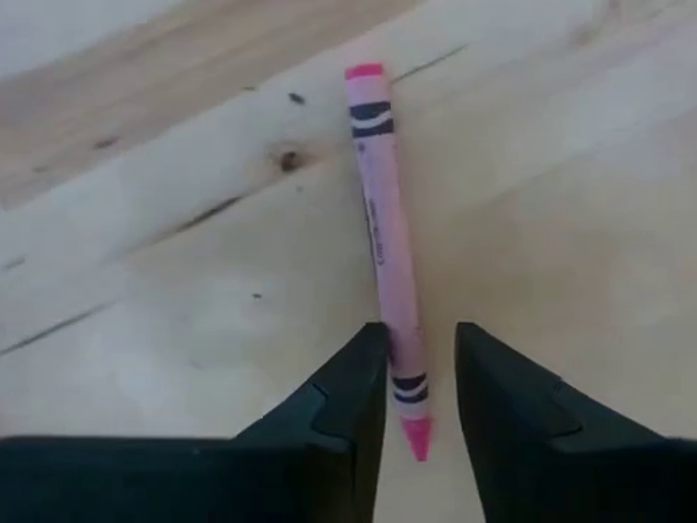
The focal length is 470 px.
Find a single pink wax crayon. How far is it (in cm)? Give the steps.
Position in the image: (389, 249)
Edges: (363, 63), (422, 461)
Apparent span = √((422 - 363)² + (461 - 63)²) = 402 px
True span ≈ 9.4 cm
Distance from the camera = focal length × true span / apparent span = 470 × 9.4 / 402 = 11.0 cm
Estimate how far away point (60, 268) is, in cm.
10.9
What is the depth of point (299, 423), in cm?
6.1
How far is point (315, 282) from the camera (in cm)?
11.0
